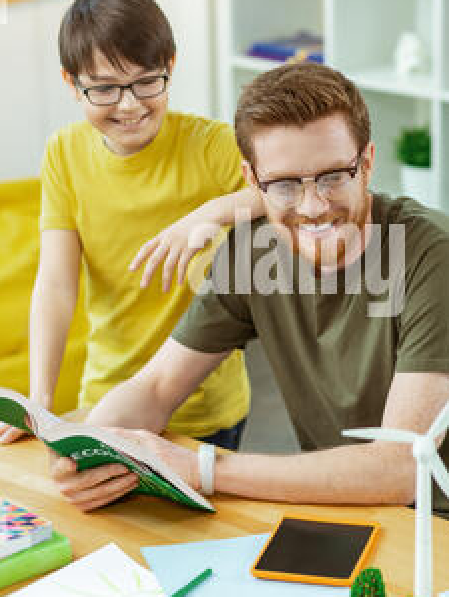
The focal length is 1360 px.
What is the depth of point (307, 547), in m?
1.59
